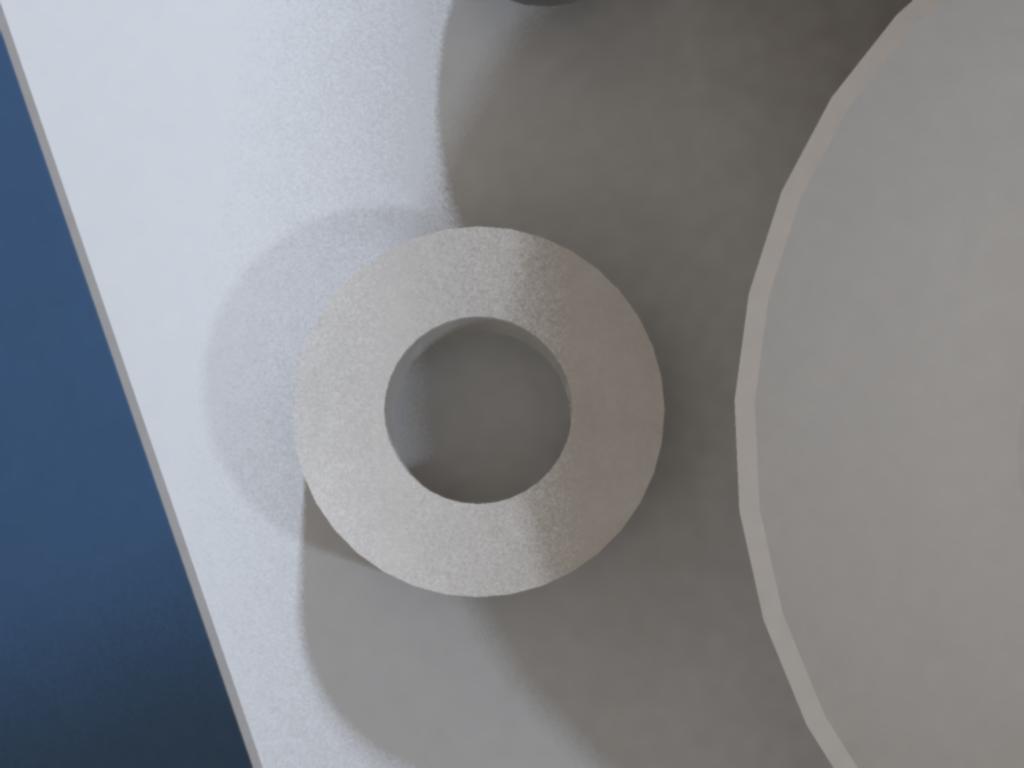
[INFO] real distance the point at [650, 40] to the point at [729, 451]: 8 cm
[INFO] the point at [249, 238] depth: 33 cm
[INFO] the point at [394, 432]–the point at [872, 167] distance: 10 cm
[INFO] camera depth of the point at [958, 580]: 31 cm
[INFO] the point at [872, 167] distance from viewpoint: 29 cm
